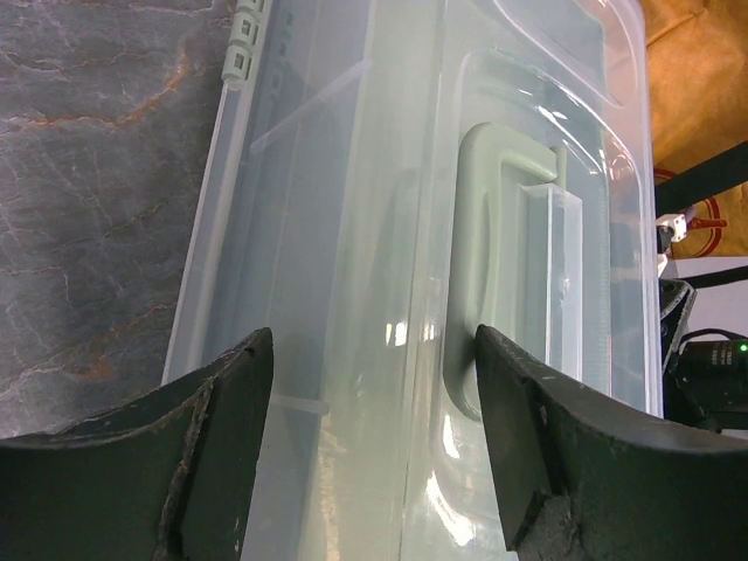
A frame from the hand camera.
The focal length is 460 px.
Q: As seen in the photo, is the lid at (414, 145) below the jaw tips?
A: No
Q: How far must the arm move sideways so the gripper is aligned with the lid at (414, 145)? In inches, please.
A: Right by 0.5 inches
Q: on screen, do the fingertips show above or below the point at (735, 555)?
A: Above
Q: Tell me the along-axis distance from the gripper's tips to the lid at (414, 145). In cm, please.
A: About 5.1 centimetres
